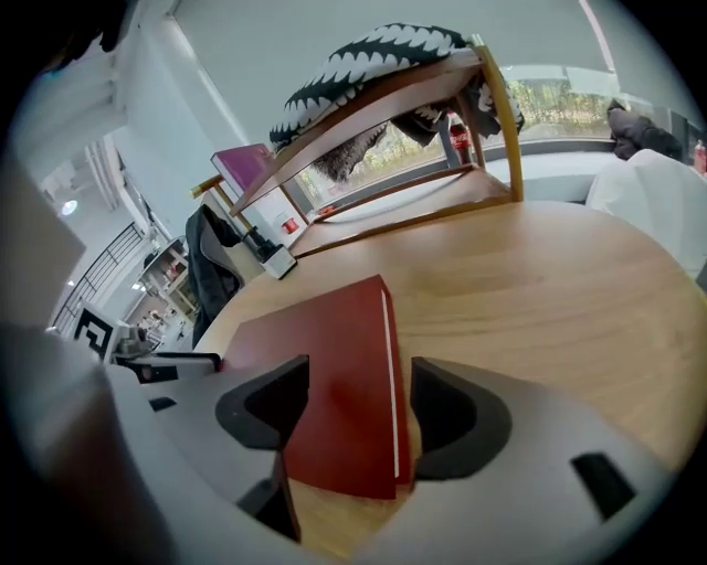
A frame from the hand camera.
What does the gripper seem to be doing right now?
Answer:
It seems to be picking up or putting down a red hardcover book on the wooden table.
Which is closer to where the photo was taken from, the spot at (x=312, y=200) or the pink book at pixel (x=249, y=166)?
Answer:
The pink book at pixel (x=249, y=166).
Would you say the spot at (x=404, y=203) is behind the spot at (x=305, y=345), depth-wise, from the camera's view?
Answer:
Yes.
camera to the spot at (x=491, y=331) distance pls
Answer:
Approx. 10.7cm.
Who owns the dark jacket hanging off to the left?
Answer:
I can't tell from the photo who owns it.
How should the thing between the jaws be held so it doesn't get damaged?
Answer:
Grip it firmly but gently across its closed covers so it doesn't fall open or get dented.
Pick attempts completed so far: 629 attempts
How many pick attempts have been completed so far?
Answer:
629 attempts
